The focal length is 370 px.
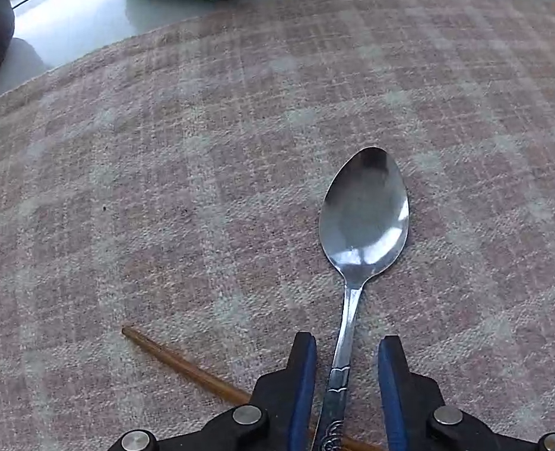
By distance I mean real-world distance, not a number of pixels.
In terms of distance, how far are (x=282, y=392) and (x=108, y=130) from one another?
0.15m

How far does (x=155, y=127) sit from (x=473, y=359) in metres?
0.17

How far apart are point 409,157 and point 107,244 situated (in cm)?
13.6

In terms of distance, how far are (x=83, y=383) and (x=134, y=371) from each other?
0.03 metres

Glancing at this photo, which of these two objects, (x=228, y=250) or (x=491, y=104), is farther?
(x=491, y=104)

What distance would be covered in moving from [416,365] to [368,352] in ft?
0.06

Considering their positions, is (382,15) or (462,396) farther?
(382,15)

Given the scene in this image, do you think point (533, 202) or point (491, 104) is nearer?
point (533, 202)

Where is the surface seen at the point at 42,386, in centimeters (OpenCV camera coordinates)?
(-10.4, 6.4, 12.2)

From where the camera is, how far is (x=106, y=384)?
12.2 cm

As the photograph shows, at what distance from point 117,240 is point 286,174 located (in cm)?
7.7

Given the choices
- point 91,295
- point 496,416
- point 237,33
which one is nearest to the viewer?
point 496,416

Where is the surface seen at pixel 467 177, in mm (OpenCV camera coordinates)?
(84, -23, 147)

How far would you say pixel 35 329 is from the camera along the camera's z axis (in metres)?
0.13

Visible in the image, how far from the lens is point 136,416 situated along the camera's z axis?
116 millimetres

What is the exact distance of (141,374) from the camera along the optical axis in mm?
123

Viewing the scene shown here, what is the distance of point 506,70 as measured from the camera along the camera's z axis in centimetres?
17.7

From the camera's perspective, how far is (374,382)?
0.12 meters

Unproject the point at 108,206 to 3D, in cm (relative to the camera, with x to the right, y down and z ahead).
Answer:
(-7.6, -1.0, 15.2)

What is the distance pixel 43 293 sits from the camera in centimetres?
13.8

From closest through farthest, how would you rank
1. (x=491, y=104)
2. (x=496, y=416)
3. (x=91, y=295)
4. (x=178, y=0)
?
(x=496, y=416), (x=91, y=295), (x=491, y=104), (x=178, y=0)

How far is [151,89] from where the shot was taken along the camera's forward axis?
0.18 metres

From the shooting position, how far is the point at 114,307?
0.13 meters
